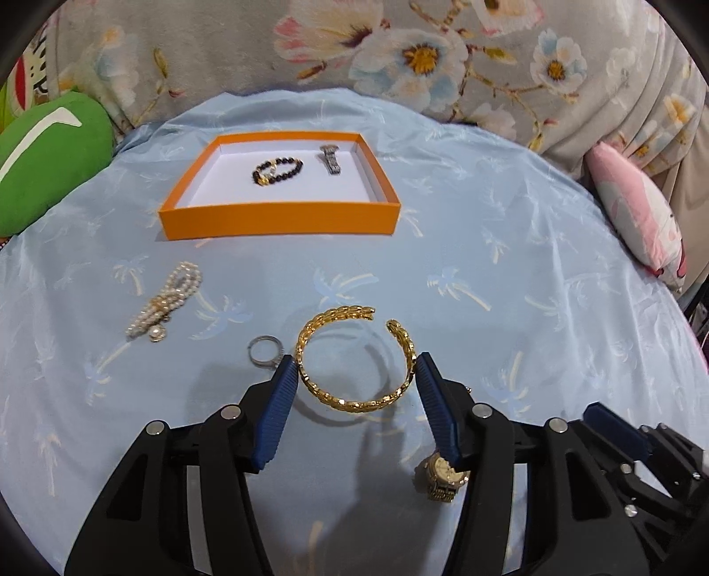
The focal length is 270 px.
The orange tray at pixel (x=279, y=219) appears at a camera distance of 8 in.
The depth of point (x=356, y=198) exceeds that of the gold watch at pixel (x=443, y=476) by 7 in.
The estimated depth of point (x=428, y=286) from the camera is 8 in.
